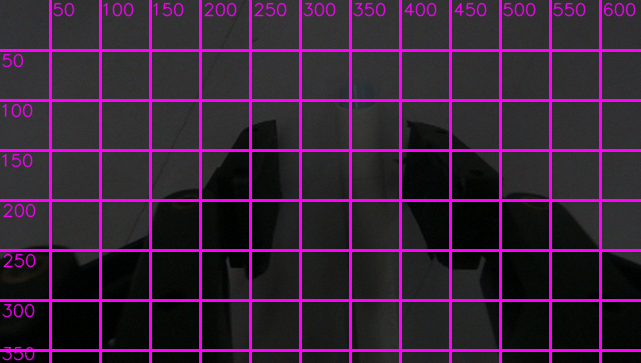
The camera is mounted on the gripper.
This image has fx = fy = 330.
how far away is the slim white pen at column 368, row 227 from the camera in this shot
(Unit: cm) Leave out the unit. 10.1
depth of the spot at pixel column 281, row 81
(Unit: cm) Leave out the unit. 10.6
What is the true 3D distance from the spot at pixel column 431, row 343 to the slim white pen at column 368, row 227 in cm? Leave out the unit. 4.7
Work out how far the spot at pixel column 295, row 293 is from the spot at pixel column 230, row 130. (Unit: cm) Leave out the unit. 5.7
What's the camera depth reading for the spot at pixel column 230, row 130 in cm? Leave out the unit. 10.6
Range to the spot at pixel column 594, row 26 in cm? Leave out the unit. 10.8
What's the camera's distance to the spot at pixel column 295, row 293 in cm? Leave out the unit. 10.9
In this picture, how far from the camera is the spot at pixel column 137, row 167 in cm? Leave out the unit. 10.7
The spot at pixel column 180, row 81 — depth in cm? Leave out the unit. 10.6
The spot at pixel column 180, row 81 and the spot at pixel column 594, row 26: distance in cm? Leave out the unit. 13.5
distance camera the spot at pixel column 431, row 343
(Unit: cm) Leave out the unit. 11.0
